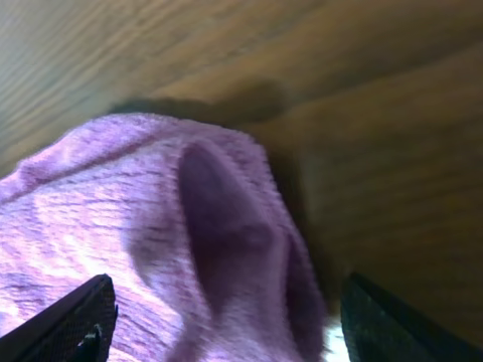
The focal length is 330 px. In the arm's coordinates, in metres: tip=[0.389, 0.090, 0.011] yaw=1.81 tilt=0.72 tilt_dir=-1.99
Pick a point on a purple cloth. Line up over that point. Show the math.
Purple cloth: pixel (143, 202)
Going straight down, the gripper lands at: (223, 299)
Gap right in the image ≈ -0.023 m
Gap up in the image ≈ 0.028 m
Image right, in the arm's axes = (cos(yaw), sin(yaw)) = (cos(1.81), sin(1.81)) = (-0.237, 0.972)
Image up, in the arm's axes = (-sin(yaw), cos(yaw)) = (-0.972, -0.237)
Move = gap right * image right + gap up * image up = -0.023 * (-0.237, 0.972) + 0.028 * (-0.972, -0.237) = (-0.022, -0.029) m
New position = tip + move = (0.389, 0.090) + (-0.022, -0.029) = (0.367, 0.061) m
Distance to move = sqrt((-0.022)^2 + (-0.029)^2) = 0.036 m
Lined up before moving (within 0.02 m)? 0.036 >= 0.02, so no
